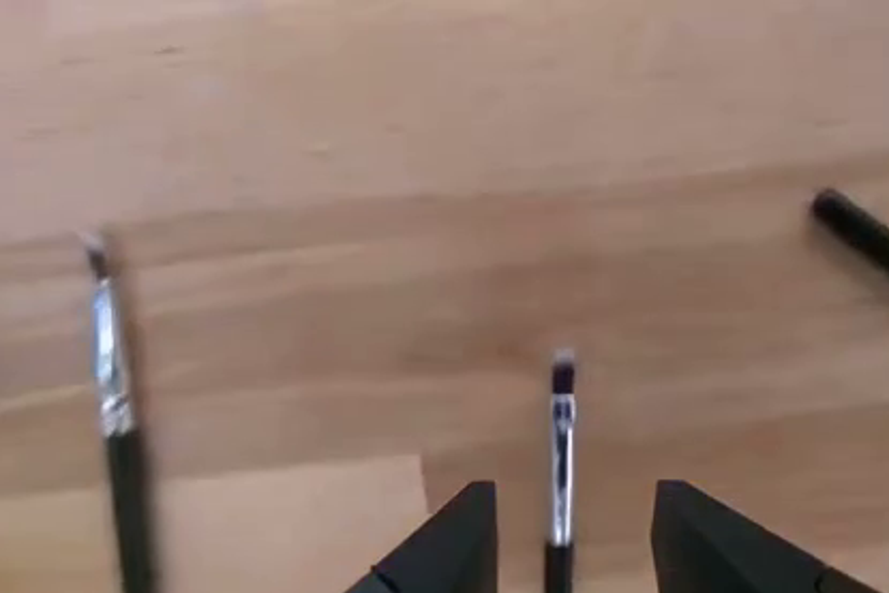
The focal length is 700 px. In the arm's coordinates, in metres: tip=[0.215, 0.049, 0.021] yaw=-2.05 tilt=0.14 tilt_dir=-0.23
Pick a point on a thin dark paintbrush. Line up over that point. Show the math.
Thin dark paintbrush: pixel (560, 482)
Going straight down, the gripper lands at: (576, 434)
Offset right in the picture ≈ -0.003 m
Offset up in the picture ≈ -0.010 m
Picture right, in the arm's axes = (cos(yaw), sin(yaw)) = (cos(-2.05), sin(-2.05)) = (-0.461, -0.887)
Picture up, in the arm's axes = (-sin(yaw), cos(yaw)) = (0.887, -0.461)
Move = offset right · picture right + offset up · picture up = -0.003 · (-0.461, -0.887) + (-0.010) · (0.887, -0.461) = (-0.007, 0.007) m
Goal = tip + move = (0.215, 0.049) + (-0.007, 0.007) = (0.208, 0.056) m
Length of the move = √((-0.007)² + 0.007²) = 0.010 m
Lined up to begin with (within 0.02 m)? 0.010 < 0.02, so yes
